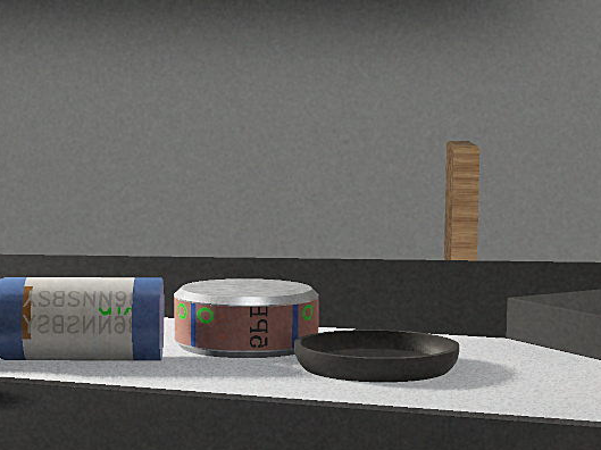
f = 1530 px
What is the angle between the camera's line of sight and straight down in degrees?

around 84 deg

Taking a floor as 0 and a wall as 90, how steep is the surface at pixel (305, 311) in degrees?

around 90 deg

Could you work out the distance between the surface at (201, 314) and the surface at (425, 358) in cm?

around 14 cm

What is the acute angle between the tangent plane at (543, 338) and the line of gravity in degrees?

around 0 deg

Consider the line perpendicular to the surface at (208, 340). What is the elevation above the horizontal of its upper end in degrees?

around 0 deg

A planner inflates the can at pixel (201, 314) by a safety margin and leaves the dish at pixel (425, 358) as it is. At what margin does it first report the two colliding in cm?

around 1 cm

